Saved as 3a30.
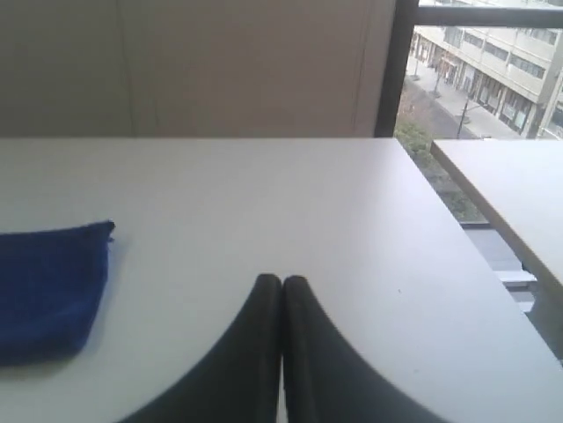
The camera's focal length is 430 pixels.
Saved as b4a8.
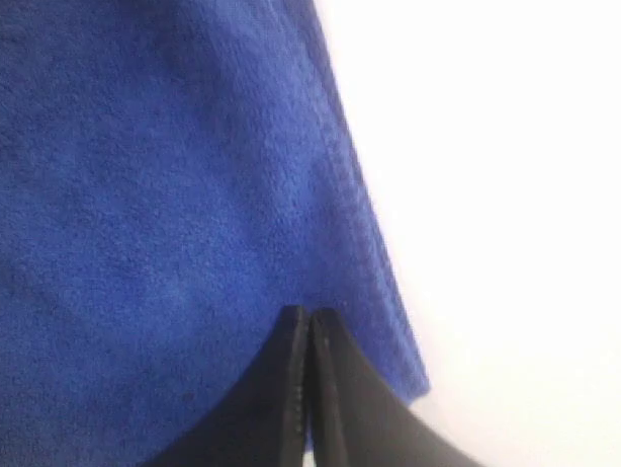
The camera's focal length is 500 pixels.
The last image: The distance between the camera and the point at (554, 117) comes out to 14 cm.
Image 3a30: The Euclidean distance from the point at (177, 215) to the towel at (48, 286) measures 16 cm.
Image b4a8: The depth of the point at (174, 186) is 13 cm.
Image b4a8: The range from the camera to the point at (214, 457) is 6 cm.
